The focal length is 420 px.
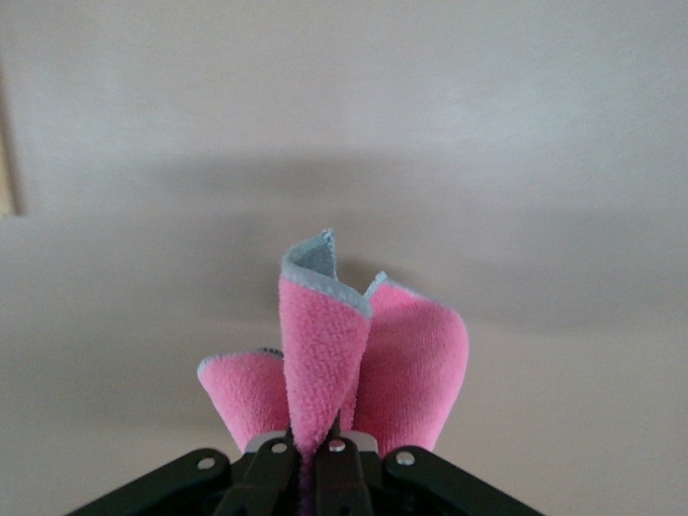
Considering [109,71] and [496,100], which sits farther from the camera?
[109,71]

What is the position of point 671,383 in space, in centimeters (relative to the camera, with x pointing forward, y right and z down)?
(36.7, 28.9, 11.0)

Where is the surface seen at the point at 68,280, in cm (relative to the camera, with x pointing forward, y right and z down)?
(41.7, -28.2, 2.1)

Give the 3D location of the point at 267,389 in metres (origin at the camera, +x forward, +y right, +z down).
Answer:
(0.166, -0.032, 0.052)

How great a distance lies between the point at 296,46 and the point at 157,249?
0.734 feet

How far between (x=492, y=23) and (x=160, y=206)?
32.0cm

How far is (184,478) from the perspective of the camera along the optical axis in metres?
0.10

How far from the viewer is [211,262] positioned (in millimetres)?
393

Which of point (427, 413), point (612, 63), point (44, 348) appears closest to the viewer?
point (427, 413)

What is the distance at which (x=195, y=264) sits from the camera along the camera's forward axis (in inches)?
15.57

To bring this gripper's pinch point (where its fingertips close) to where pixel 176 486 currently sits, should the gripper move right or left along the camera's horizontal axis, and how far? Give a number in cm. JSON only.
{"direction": "left", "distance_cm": 3.0}

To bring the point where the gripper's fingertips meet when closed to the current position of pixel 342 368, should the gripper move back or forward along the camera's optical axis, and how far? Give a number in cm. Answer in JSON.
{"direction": "back", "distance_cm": 3.4}

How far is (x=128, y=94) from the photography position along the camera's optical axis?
362 mm

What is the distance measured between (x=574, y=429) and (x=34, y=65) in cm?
59.4

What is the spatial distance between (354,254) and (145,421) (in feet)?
0.99

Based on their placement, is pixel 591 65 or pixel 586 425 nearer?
pixel 591 65

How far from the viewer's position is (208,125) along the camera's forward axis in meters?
0.36

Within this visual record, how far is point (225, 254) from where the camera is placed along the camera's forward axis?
389mm

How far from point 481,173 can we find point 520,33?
0.350 feet

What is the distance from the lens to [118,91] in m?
0.36

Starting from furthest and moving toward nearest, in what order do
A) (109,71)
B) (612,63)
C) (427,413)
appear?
(109,71), (612,63), (427,413)

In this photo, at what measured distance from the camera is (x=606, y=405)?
0.38 m

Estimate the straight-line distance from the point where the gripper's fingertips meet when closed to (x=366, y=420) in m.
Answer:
0.02

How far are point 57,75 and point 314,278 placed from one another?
37.9 centimetres

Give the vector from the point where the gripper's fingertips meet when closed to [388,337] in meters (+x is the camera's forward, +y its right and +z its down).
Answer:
(0.048, 0.032, -0.021)

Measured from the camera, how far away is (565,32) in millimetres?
309

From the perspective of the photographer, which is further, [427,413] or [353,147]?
[353,147]
